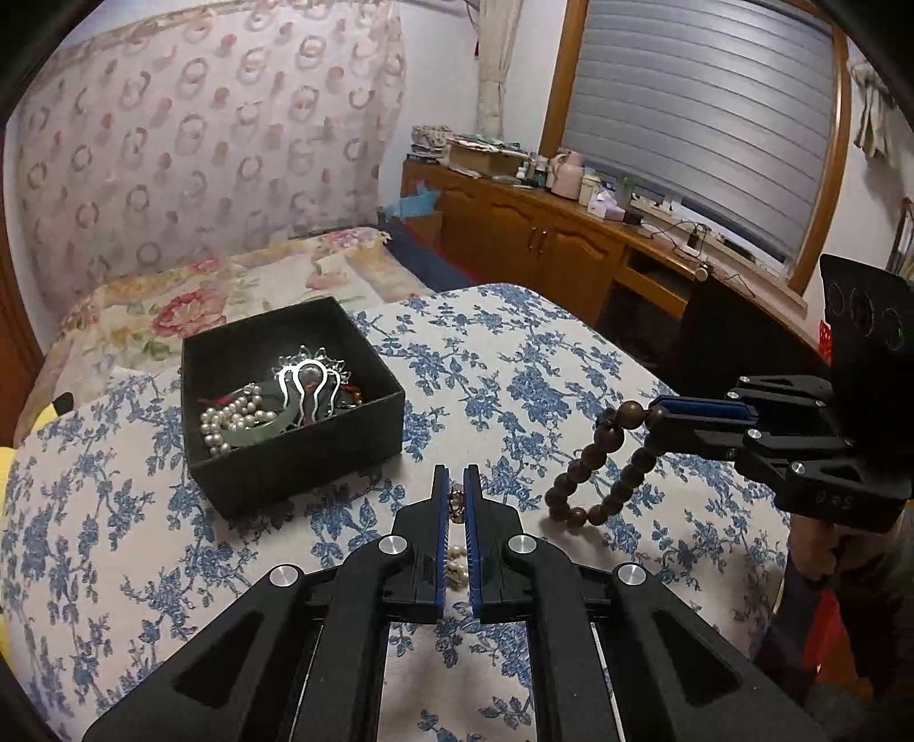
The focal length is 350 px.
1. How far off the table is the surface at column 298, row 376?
Roughly 17 mm
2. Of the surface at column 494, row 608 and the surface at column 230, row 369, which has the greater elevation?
The surface at column 494, row 608
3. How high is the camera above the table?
Roughly 192 mm
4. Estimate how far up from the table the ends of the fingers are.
Roughly 80 mm
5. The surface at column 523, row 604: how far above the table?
Roughly 116 mm
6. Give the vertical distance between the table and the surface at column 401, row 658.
Roughly 0 mm
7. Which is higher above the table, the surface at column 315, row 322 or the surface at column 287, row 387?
The surface at column 315, row 322
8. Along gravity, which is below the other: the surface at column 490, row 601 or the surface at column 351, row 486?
The surface at column 351, row 486
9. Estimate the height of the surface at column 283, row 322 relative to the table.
Roughly 47 mm
